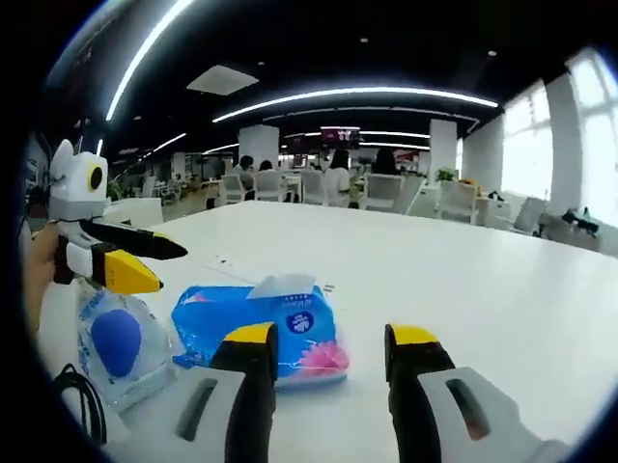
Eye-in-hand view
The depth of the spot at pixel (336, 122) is 5.122 meters.
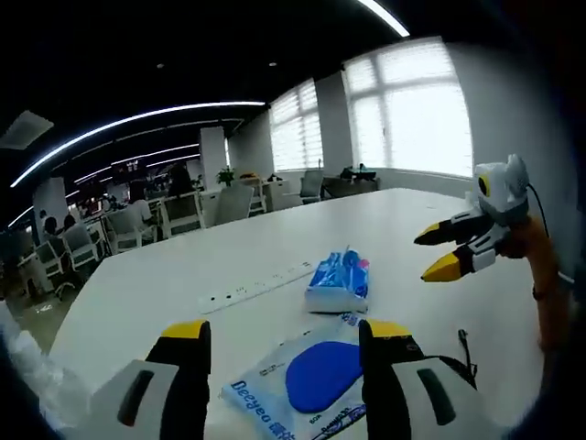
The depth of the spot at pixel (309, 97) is 3.115 meters.
